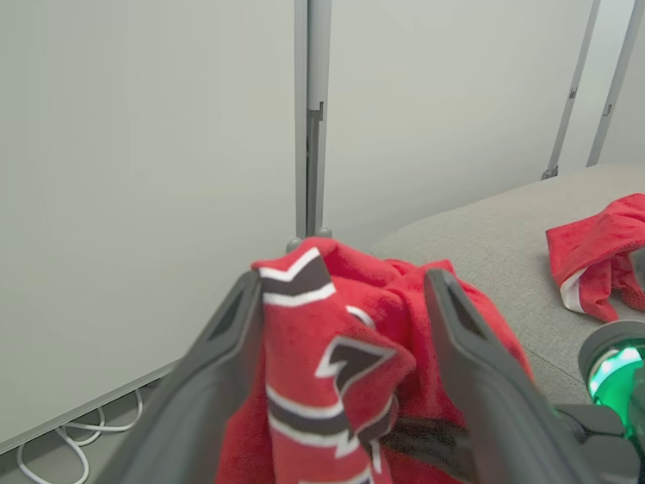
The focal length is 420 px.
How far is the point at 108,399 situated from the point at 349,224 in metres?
0.57

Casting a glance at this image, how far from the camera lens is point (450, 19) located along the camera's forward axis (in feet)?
2.93

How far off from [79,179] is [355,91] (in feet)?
1.64

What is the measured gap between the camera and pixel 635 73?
120.2 cm

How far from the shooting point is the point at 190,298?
751 mm

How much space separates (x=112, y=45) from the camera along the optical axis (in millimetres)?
544

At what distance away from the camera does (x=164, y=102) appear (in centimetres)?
60.8

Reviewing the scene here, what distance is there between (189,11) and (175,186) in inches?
9.63

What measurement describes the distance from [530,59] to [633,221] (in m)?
0.91

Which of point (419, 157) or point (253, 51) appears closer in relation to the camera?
point (253, 51)

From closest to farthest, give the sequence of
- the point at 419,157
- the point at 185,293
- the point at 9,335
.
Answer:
the point at 9,335
the point at 185,293
the point at 419,157

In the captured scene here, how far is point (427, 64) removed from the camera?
0.90 m

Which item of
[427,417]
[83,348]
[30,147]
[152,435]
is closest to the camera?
[152,435]

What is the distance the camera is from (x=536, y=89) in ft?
4.00

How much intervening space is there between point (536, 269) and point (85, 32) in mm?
623

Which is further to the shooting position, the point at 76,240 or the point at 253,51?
the point at 253,51

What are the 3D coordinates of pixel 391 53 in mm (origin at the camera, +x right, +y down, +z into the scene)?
(139, -376, 833)

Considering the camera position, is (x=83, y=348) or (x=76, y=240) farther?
(x=83, y=348)

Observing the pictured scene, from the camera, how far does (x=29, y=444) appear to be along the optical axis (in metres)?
0.71

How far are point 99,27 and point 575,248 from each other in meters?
0.63

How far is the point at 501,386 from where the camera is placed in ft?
0.21

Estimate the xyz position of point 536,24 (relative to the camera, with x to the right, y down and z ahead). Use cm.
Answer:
(57.7, -58.9, 108.6)

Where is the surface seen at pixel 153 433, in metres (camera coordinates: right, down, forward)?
(-0.026, 0.030, 0.066)
